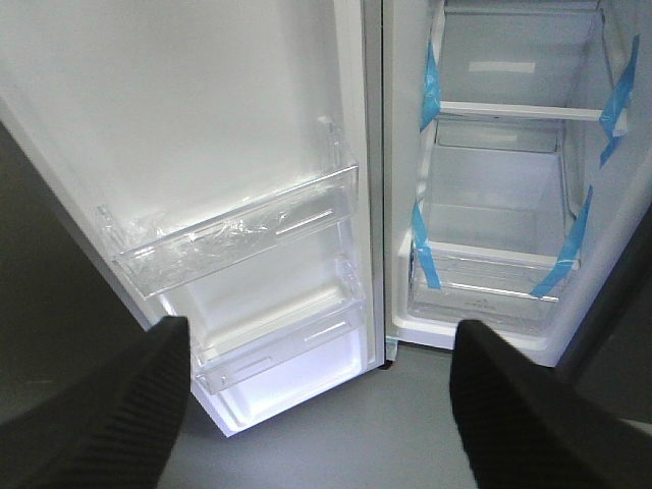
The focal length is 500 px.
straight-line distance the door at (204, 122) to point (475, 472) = 0.47 metres
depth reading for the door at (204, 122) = 0.52 metres
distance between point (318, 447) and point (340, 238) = 0.62 metres
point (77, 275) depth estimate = 1.38 metres
